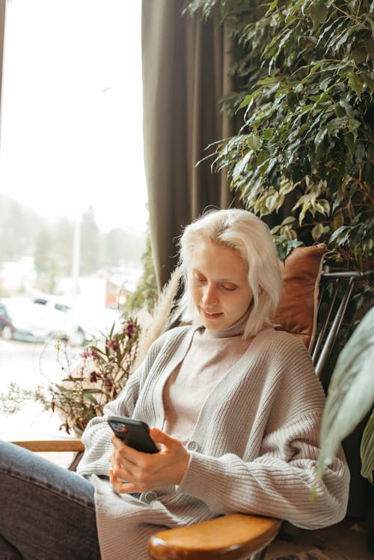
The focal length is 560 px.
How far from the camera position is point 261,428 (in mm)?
1259

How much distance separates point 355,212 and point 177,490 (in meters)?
1.53

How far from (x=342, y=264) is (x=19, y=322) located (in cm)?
167

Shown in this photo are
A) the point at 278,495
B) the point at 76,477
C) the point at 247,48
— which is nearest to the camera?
the point at 278,495

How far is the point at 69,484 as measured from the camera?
1.22 metres

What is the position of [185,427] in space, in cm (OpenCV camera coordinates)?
(0, 36, 138)

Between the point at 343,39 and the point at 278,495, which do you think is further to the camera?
the point at 343,39

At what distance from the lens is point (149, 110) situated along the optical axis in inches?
100

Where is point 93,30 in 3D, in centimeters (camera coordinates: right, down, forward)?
(-48, -129, 288)

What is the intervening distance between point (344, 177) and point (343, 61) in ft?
1.23

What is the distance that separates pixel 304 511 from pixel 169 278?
5.20 ft

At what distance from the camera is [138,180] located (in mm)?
2986

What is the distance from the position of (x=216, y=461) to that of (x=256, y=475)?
0.28 feet

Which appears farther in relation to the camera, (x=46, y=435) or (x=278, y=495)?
(x=46, y=435)

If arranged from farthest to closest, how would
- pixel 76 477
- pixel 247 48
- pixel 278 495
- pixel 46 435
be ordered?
pixel 247 48 → pixel 46 435 → pixel 76 477 → pixel 278 495

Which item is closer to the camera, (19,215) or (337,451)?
(337,451)

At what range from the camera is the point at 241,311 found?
1428mm

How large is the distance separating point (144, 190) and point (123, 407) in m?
1.65

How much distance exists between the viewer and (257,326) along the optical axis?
55.9 inches

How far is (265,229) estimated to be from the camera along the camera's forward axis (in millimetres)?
1426

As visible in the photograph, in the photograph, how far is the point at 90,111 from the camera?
2.95 m

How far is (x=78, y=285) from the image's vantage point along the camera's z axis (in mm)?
3037

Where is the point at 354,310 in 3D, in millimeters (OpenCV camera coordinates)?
(693, 129, 2312)
